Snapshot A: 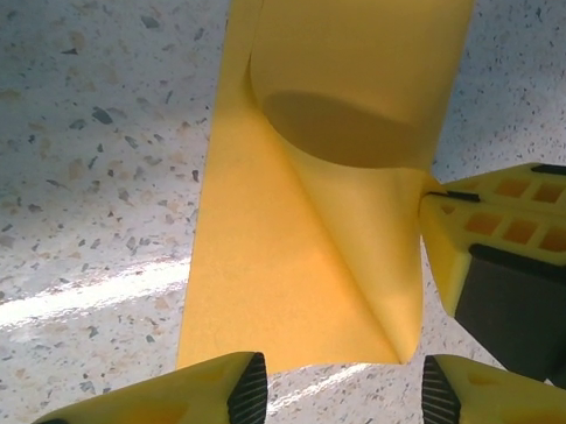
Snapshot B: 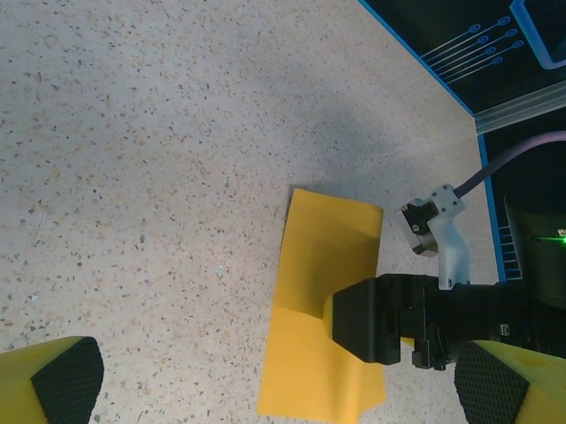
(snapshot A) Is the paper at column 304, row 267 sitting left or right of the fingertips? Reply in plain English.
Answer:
For the paper at column 304, row 267, it's left.
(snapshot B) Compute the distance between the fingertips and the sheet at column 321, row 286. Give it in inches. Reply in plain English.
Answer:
Distance is 10.1 inches.
